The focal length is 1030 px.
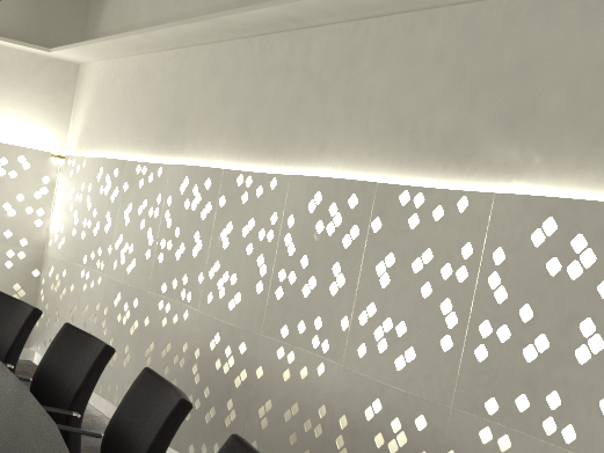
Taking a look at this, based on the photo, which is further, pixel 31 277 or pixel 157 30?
pixel 31 277

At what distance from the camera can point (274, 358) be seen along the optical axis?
403cm

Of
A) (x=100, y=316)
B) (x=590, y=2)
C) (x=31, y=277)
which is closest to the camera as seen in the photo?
(x=590, y=2)

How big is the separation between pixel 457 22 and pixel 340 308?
1047mm

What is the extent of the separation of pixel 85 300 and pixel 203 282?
1.53 meters

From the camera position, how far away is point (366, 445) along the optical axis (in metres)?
3.41

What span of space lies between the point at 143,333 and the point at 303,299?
1.47m

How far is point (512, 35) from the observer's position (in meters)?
3.27

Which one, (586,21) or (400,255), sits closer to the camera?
(586,21)

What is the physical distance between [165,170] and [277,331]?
4.87 ft

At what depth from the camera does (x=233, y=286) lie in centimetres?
435

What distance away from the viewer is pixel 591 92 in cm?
295

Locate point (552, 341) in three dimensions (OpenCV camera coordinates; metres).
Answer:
(0.67, 0.31, 2.82)

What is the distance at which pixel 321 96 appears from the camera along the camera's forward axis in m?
4.16

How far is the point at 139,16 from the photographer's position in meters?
6.01

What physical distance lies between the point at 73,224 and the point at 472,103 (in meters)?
3.49

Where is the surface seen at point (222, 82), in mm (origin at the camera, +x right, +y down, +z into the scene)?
(-384, -682, 4942)

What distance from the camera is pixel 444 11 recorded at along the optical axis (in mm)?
3574

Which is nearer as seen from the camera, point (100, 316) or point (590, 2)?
point (590, 2)

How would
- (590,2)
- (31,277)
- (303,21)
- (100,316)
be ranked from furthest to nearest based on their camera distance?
(31,277)
(100,316)
(303,21)
(590,2)

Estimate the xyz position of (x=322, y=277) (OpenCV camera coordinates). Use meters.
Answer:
(0.08, 0.19, 3.81)

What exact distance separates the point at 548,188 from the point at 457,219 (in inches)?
12.8

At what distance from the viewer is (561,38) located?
309cm
